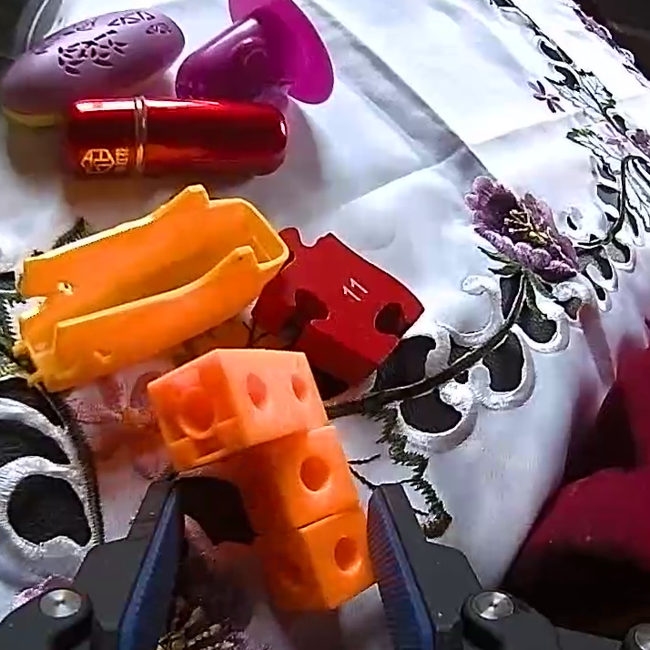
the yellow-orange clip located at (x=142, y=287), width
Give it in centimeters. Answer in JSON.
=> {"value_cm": 3.6}
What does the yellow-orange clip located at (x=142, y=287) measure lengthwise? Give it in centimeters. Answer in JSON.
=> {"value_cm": 7.5}
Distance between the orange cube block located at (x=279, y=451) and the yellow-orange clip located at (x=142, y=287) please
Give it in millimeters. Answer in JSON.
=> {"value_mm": 55}
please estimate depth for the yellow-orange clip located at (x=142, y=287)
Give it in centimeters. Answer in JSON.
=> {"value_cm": 14.1}
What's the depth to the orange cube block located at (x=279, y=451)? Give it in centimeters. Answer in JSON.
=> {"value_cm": 12.2}
